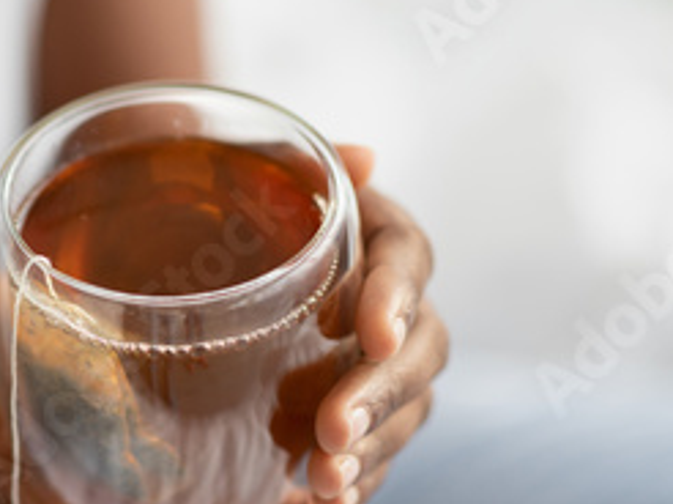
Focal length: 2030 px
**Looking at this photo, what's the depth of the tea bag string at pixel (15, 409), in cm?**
Roughly 48.4 cm.

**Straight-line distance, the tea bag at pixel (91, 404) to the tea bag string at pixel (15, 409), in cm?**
Estimated: 3.0 cm.

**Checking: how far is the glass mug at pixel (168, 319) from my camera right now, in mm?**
About 438 mm from the camera.

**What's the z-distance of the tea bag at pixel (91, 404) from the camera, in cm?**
Close to 46.0 cm.

